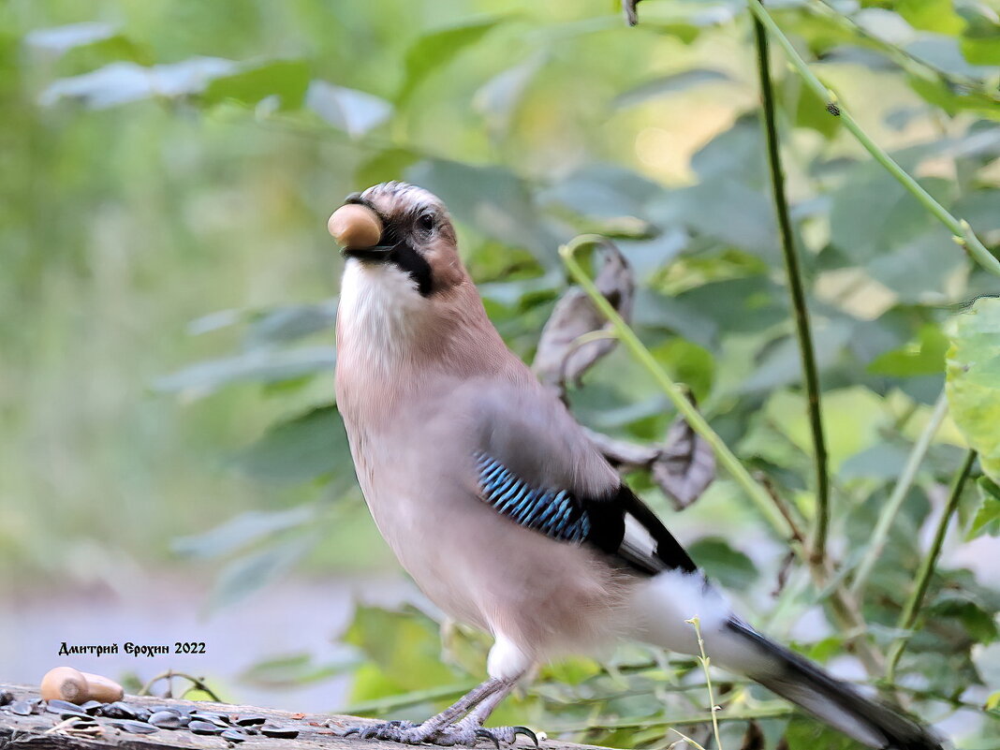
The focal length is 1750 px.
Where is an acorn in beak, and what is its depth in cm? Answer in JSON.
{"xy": [358, 231], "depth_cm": 69.7}
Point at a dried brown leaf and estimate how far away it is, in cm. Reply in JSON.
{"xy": [584, 321], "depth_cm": 83.3}
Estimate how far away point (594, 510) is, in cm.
73.6
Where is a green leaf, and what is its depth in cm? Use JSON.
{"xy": [136, 83], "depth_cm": 86.1}
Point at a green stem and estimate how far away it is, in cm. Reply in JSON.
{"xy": [794, 294], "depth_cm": 75.4}
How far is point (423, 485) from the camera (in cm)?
71.1
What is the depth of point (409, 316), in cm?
73.0
